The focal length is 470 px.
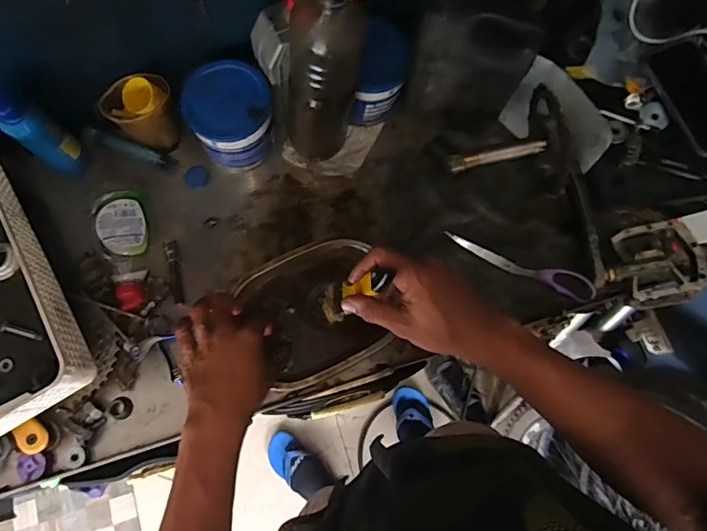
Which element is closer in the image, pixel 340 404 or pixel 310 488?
pixel 340 404

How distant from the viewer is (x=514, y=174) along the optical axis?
65.5 cm

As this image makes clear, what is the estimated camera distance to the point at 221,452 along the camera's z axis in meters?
0.414

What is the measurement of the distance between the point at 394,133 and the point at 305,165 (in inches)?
5.42

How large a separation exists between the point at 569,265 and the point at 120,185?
589 millimetres

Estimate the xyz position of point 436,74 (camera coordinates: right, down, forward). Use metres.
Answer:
(0.099, -0.230, 0.574)

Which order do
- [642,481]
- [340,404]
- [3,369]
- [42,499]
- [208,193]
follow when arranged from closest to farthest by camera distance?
[642,481]
[3,369]
[208,193]
[340,404]
[42,499]

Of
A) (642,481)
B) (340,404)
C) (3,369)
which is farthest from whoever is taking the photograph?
(340,404)

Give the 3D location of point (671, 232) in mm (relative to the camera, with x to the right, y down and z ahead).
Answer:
(398, -42, 603)

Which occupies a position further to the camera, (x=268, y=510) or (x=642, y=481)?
(x=268, y=510)

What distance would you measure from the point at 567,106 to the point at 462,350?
1.243ft

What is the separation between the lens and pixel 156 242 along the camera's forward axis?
1.975 feet

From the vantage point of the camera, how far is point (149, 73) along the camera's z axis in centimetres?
54.9

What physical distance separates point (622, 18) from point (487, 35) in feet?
0.779

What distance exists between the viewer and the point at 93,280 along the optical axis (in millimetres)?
580

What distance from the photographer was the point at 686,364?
44.11 inches

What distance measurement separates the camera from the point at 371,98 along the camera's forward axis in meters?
0.590

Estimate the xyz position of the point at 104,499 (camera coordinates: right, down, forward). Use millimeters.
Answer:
(-699, 653, 1281)

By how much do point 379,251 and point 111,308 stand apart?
35.3cm

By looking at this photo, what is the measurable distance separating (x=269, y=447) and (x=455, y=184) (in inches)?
39.10

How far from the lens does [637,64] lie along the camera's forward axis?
0.636 meters

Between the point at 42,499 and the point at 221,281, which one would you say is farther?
the point at 42,499

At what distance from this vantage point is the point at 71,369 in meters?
0.450
